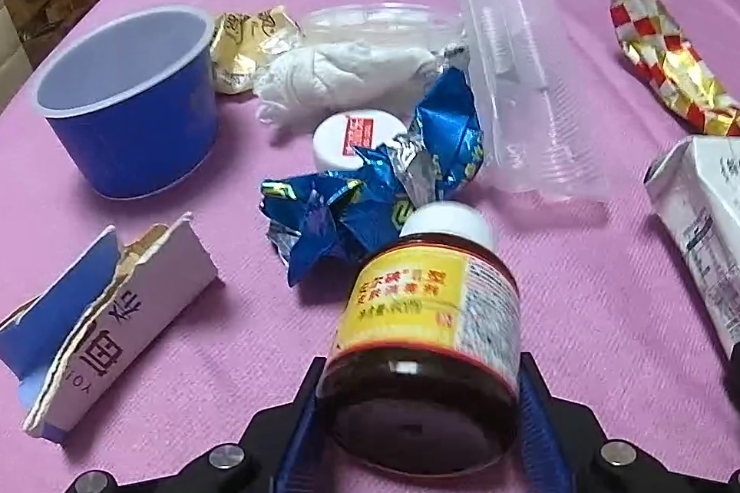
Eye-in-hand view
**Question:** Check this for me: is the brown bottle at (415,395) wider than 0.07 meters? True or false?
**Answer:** False

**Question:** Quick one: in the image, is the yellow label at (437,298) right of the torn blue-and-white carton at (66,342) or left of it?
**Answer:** Right

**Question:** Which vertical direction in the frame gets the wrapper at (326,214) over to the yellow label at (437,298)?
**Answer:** Down

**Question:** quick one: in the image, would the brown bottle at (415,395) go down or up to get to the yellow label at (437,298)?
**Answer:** Up

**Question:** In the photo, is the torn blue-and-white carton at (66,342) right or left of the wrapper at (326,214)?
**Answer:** Left

